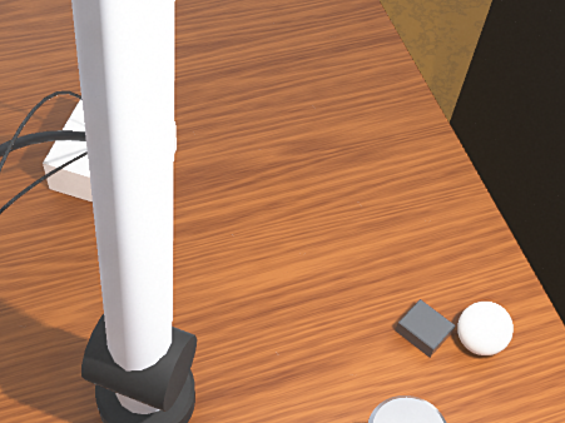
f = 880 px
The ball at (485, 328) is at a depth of 0.89 m.
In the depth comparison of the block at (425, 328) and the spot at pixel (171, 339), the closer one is the spot at pixel (171, 339).
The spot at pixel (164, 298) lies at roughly 0.69 m from the camera.
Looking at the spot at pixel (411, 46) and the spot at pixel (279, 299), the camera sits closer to the spot at pixel (279, 299).
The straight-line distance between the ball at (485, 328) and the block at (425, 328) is 0.06 m.
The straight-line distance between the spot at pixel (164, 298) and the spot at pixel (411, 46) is 1.92 m.
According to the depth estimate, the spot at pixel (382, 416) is 0.76 m from the camera.
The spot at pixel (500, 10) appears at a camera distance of 1.55 m.
